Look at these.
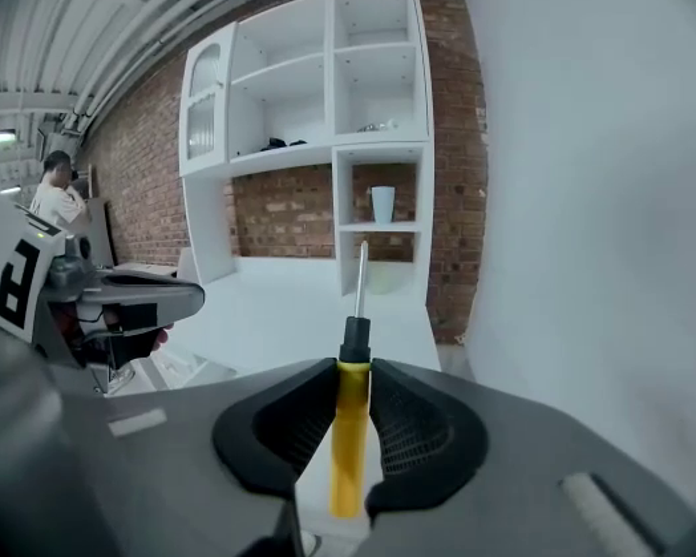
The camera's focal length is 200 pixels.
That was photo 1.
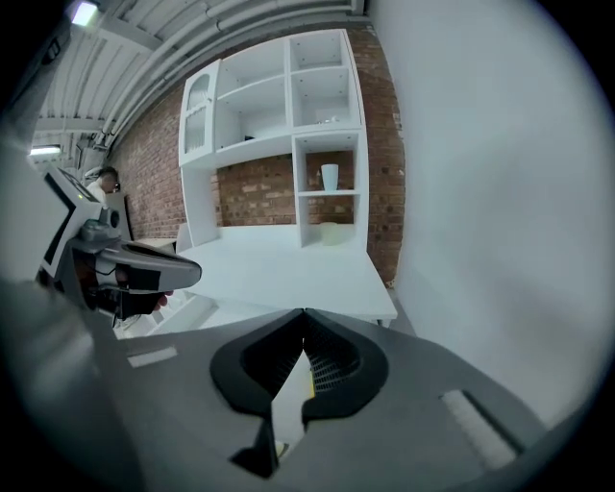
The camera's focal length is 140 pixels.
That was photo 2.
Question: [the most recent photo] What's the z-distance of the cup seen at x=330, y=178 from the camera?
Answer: The picture puts the cup seen at x=330, y=178 at a depth of 63.0 cm.

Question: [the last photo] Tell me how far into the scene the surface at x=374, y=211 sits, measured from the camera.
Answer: Relative to the camera, the surface at x=374, y=211 sits at a depth of 86.7 cm.

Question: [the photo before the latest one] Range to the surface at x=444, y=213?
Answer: The camera sees the surface at x=444, y=213 at a depth of 83.0 cm.

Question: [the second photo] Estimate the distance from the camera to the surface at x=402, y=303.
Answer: The camera depth at the surface at x=402, y=303 is 83.7 cm.

